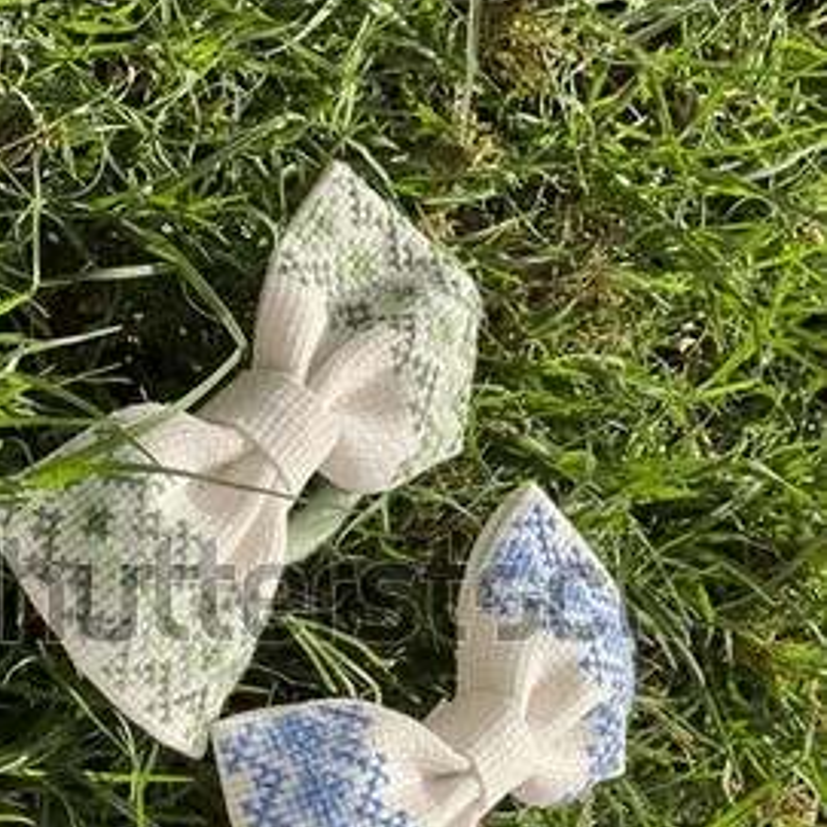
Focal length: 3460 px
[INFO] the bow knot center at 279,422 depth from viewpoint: 68.1 cm
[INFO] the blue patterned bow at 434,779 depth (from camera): 70.0 cm
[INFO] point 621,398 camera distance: 74.9 cm
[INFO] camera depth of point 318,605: 72.5 cm
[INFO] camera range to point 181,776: 70.0 cm
